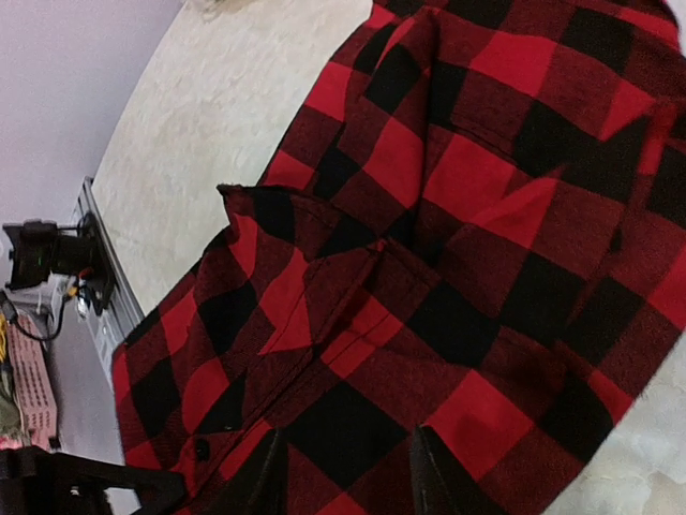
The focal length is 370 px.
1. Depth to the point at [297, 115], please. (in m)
0.243 m
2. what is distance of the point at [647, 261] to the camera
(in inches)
4.6 in
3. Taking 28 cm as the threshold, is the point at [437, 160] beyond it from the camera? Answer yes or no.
no
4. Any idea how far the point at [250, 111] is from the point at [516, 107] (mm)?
228 mm
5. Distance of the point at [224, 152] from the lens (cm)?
31.2 cm
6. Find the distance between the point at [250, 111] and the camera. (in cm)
30.2 cm
